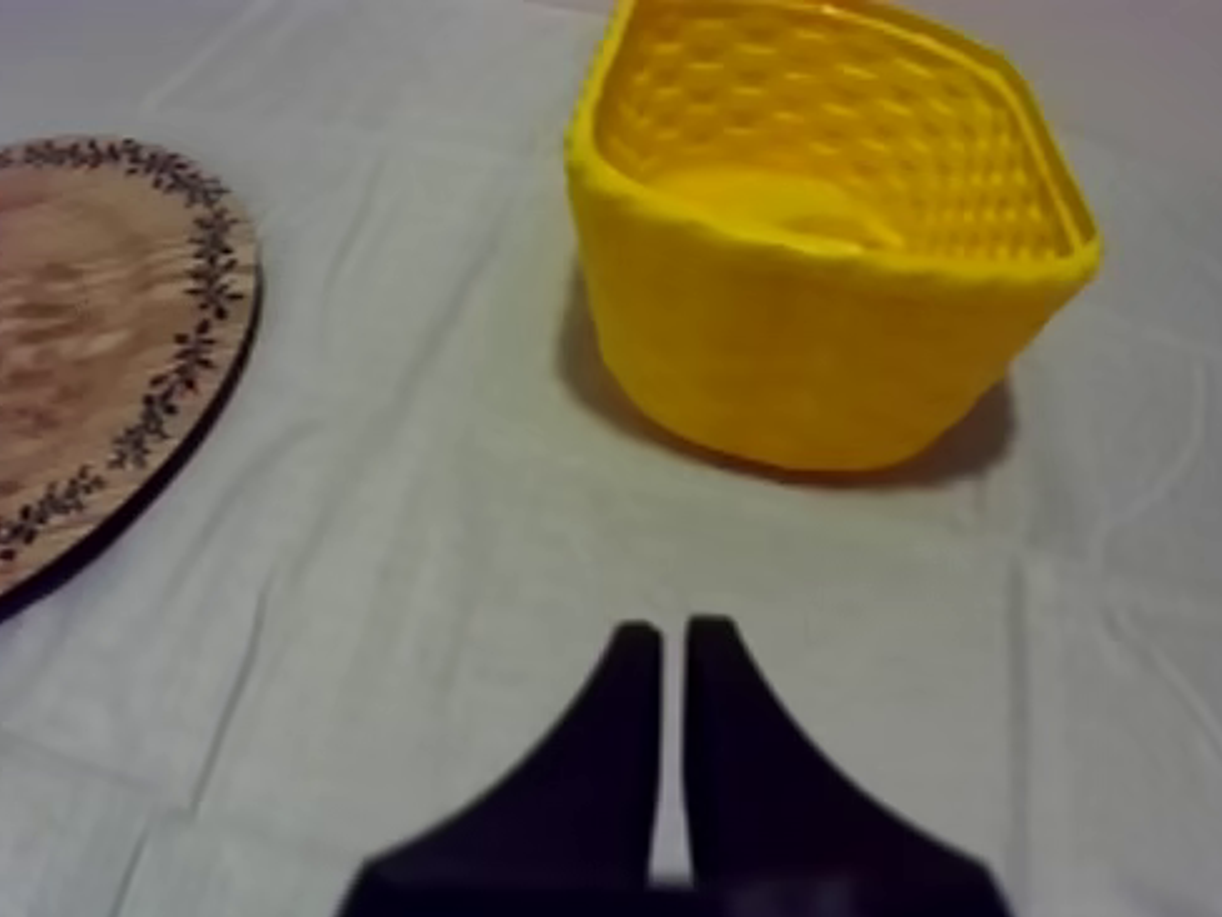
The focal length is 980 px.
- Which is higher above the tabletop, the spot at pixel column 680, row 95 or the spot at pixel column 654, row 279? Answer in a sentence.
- It's the spot at pixel column 654, row 279.
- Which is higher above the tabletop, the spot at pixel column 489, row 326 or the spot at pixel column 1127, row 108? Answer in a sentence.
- It's the spot at pixel column 1127, row 108.
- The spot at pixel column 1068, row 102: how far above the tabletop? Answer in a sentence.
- Its height is 2.0cm.
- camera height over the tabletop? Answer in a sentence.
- The camera is at 25.9cm.
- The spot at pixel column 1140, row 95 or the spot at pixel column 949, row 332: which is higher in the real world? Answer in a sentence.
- The spot at pixel column 949, row 332 is higher.
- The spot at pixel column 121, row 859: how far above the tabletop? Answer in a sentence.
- It's 0.0cm up.
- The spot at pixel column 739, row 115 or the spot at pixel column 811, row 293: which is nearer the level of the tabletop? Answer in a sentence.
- The spot at pixel column 739, row 115 is lower.
